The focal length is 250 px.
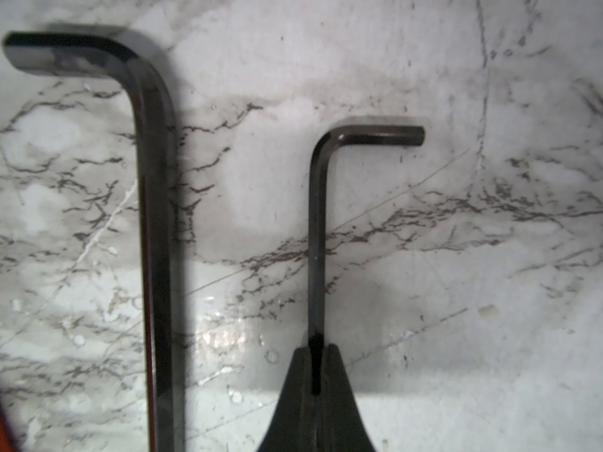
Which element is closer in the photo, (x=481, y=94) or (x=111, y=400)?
(x=481, y=94)

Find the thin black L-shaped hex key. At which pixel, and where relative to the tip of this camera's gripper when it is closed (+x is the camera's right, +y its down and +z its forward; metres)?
(317, 234), offset (-0.001, -0.046, -0.011)

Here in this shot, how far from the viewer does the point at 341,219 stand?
8.6 centimetres

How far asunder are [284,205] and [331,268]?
0.086 ft

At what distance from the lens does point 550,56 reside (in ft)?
0.242

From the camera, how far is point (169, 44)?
0.080 m

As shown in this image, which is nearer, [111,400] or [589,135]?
[589,135]

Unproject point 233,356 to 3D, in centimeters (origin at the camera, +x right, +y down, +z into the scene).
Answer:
(-2.5, 4.5, 9.7)

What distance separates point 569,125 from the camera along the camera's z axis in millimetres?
76

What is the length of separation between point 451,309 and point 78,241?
13.4cm

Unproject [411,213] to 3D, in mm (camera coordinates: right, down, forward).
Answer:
(38, -4, 84)

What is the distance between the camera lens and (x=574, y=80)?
7.4 centimetres

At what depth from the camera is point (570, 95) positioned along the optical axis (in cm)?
7.5

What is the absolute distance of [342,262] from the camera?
8.8 centimetres

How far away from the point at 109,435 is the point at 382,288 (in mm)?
120

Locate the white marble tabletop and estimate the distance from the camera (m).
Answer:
(511, 274), 0.085 m

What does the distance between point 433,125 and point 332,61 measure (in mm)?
37

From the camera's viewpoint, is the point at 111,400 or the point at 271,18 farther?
the point at 111,400

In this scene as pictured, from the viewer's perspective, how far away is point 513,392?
92mm
